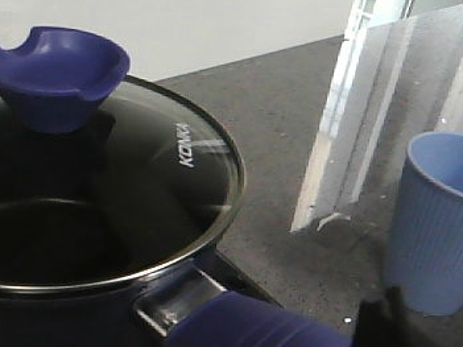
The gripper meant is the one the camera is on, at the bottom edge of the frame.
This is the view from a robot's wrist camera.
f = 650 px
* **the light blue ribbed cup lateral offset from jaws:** right 17.0cm
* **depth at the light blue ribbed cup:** 39.2cm
